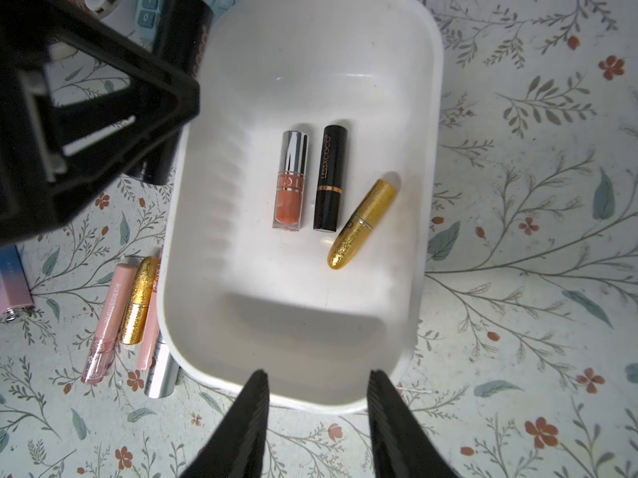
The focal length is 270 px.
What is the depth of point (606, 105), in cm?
20.1
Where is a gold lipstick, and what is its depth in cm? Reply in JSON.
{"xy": [132, 326], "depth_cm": 24.1}
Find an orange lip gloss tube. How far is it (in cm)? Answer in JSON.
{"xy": [286, 216], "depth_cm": 21.9}
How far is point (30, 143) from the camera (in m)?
0.064
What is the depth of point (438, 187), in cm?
21.8
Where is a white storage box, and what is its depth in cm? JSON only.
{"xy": [308, 65], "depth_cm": 22.2}
